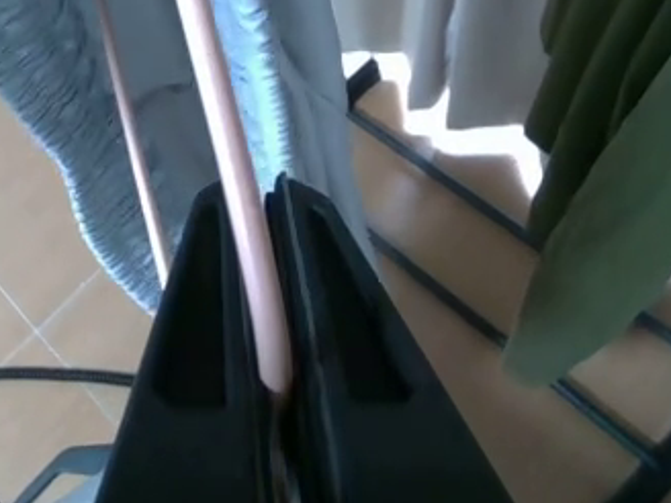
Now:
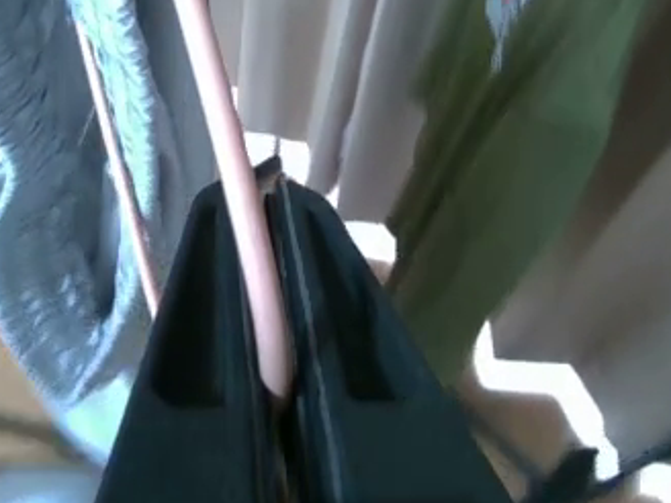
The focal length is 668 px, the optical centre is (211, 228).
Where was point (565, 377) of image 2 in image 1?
out of view
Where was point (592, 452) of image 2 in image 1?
out of view
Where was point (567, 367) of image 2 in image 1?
out of view
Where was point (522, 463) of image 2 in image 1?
out of view
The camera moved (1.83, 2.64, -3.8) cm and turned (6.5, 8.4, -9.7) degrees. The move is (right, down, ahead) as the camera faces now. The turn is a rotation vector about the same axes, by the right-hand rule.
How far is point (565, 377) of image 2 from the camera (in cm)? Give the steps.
Match in image 1: out of view, so can't triangulate
Depth by eye ≈ 103.2 cm
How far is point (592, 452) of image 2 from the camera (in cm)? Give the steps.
Match in image 1: out of view, so can't triangulate
Depth by eye ≈ 100.3 cm
